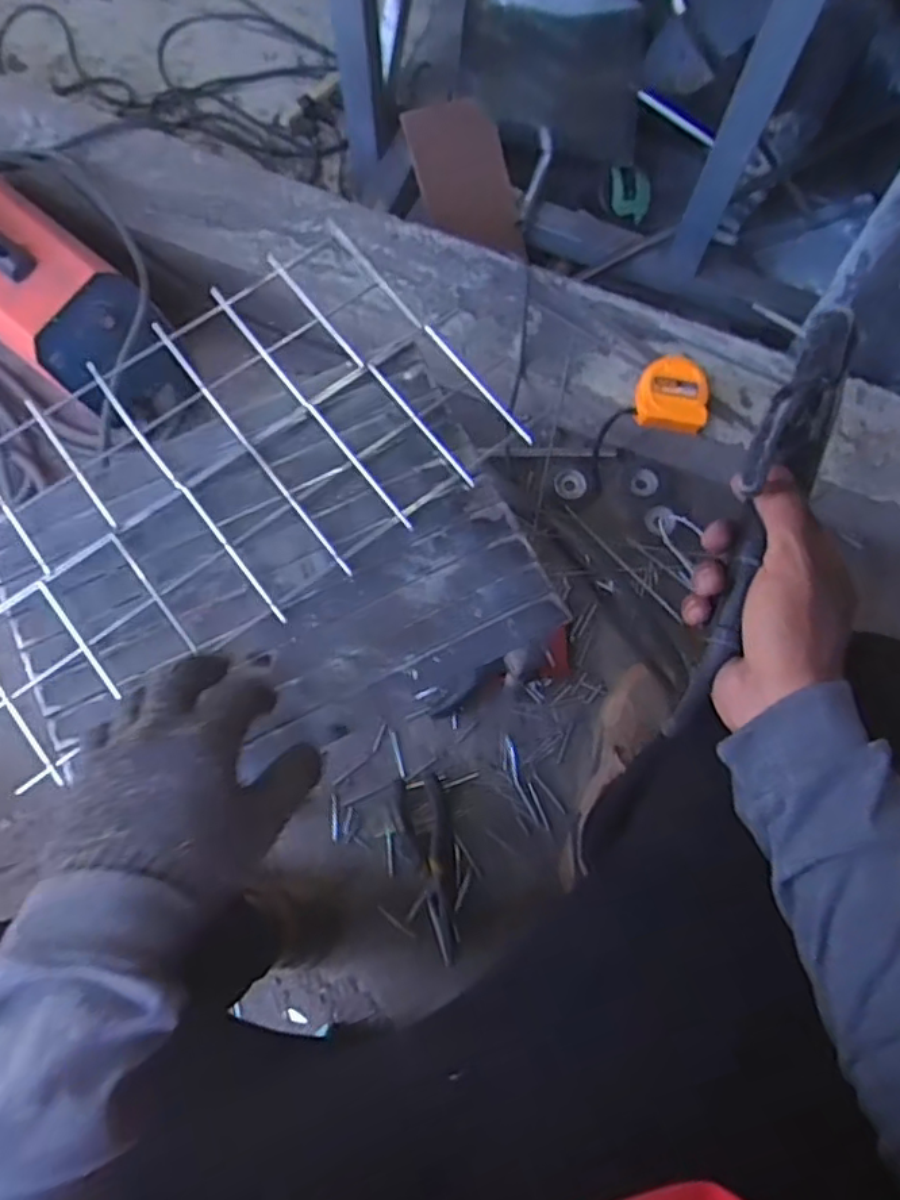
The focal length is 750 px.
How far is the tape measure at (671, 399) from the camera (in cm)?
85.3
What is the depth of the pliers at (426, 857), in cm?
83.4
